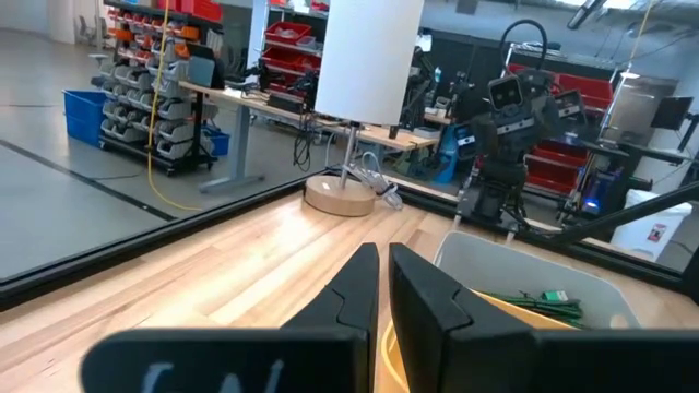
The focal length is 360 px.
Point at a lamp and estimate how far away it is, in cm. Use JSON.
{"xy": [369, 36], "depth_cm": 54.9}
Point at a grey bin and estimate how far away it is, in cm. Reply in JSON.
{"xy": [494, 269], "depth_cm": 44.6}
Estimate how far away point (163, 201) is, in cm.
242.4
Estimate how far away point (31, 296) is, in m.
0.314
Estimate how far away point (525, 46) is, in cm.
399.4
